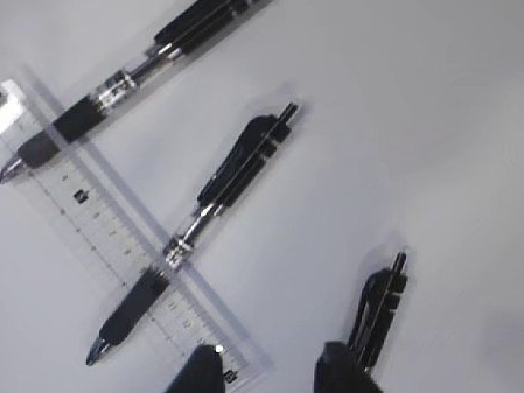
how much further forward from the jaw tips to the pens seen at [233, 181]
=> Only counting the approach direction, the pens seen at [233, 181] is forward of the fingertip plane by 12.8 cm.
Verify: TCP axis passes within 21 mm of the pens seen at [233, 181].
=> yes
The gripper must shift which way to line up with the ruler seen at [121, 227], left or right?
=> Compared with the jaws, the ruler seen at [121, 227] is off to the left.
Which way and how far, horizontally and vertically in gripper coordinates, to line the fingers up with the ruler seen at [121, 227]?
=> The alignment correction needed for the ruler seen at [121, 227] in the tool frame is 5.8 cm to the left and 2.4 cm down.
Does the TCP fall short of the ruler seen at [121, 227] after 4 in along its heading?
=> yes
